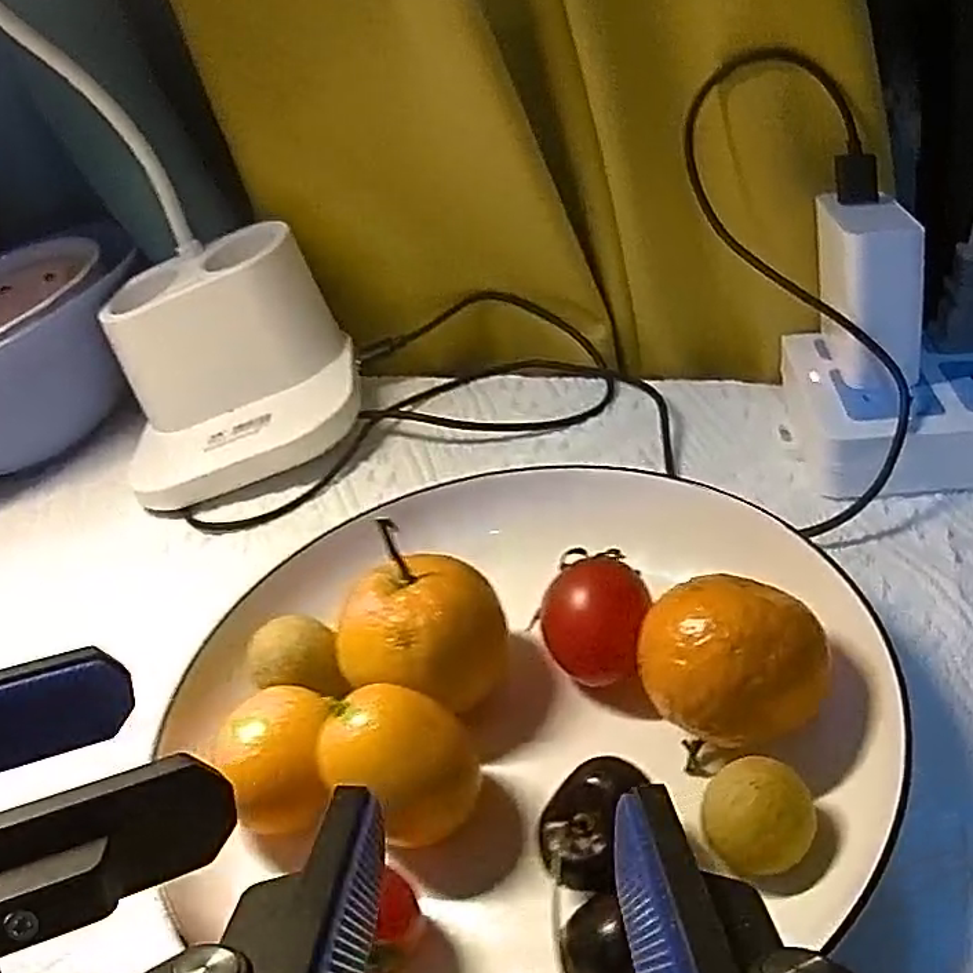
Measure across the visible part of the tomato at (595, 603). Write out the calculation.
Actual size ≈ 3.3 cm
Endpoints: (579, 682), (606, 551)
Apparent size = sqrt((606 - 579)^2 + (682 - 551)^2) = 134 px
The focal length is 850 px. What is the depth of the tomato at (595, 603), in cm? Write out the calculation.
Depth = focal length * actual size / apparent size = 850 * 3.3 / 134 = 20.9 cm
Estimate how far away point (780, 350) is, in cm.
30.5
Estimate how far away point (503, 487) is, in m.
0.25
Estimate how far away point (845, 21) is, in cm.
20.0
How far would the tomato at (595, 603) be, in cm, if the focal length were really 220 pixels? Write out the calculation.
Depth = focal length * actual size / apparent size = 220 * 3.3 / 134 = 5.4 cm
